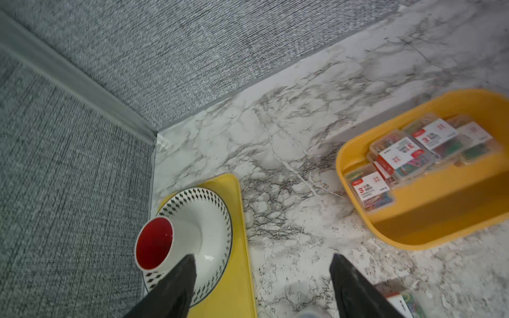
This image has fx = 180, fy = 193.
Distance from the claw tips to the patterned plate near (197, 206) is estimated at 325 mm.
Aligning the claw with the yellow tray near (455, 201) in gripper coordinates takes 288 mm right and 79 mm down.
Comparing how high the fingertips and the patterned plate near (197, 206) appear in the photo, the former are lower.
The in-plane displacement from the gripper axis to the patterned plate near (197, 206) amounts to 137 mm left and 167 mm down.
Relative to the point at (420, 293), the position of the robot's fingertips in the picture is higher.
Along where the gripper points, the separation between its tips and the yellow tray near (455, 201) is 147 mm.
